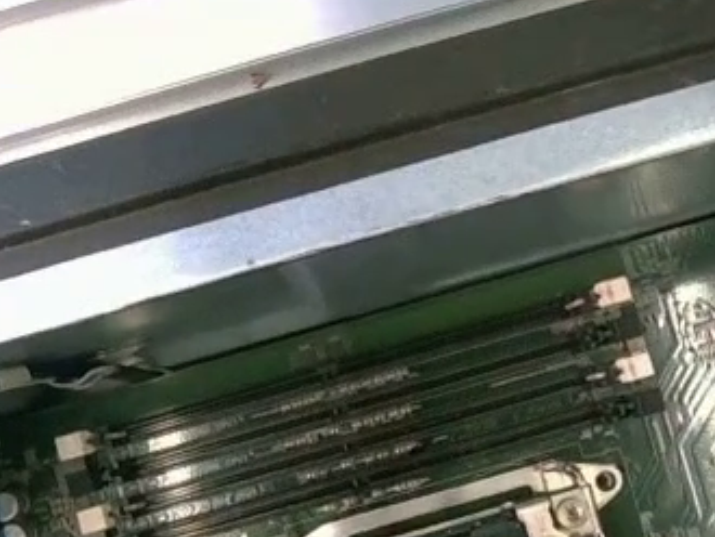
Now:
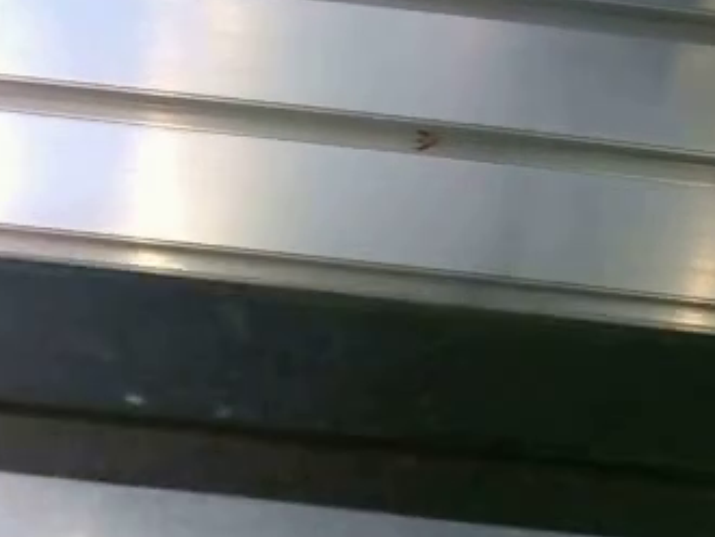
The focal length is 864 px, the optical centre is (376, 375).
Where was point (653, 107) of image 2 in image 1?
out of view
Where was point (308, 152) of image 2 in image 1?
hidden
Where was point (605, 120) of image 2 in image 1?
[394, 4]
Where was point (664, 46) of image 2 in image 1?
out of view
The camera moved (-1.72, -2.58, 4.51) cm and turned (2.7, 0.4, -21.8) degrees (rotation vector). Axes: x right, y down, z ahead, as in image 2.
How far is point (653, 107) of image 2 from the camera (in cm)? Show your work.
Match in image 1: out of view, so can't triangulate
Depth ≈ 23.2 cm
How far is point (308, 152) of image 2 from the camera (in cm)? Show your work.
Match in image 1: hidden, so can't triangulate
Depth ≈ 23.1 cm
